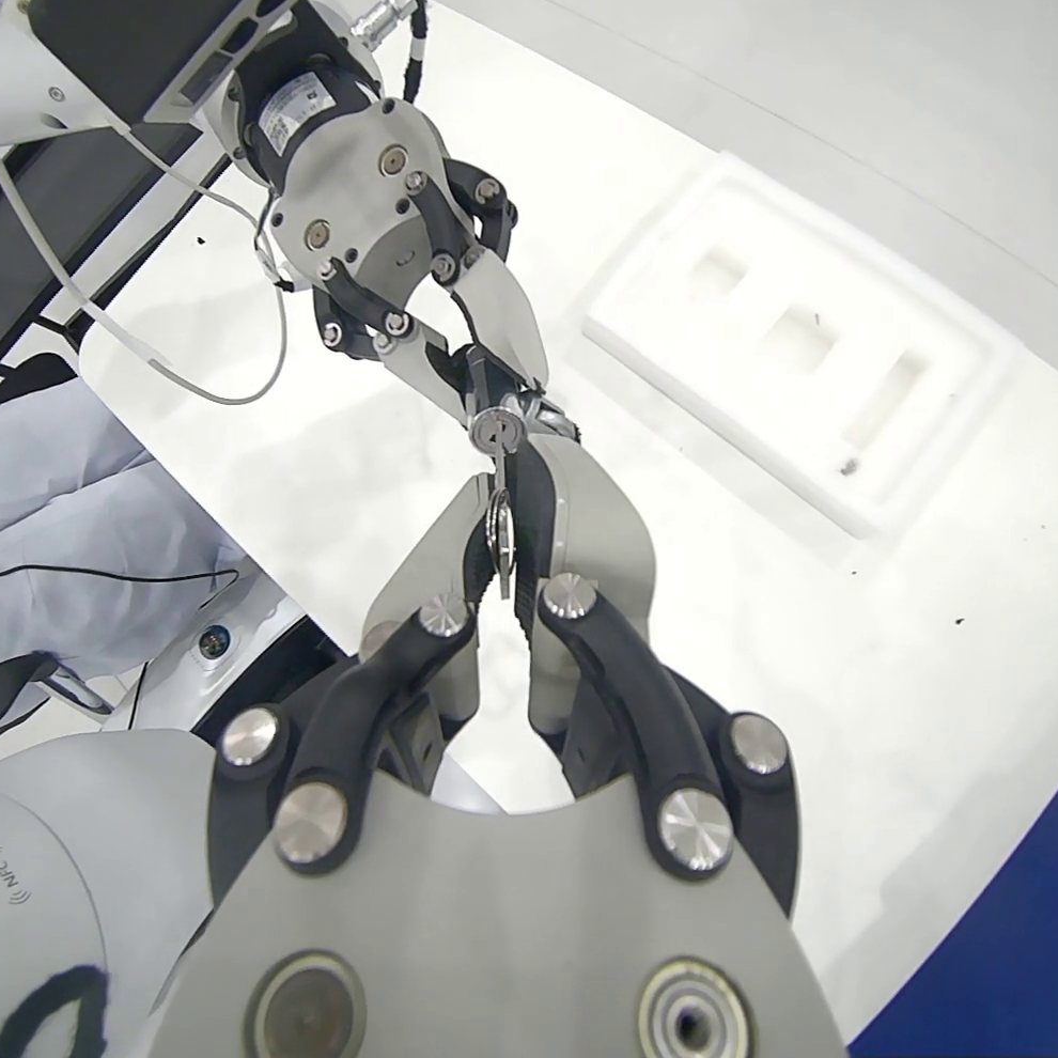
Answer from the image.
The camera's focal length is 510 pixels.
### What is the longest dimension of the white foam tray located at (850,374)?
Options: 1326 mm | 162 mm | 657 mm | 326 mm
326 mm

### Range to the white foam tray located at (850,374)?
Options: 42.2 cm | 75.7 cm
42.2 cm

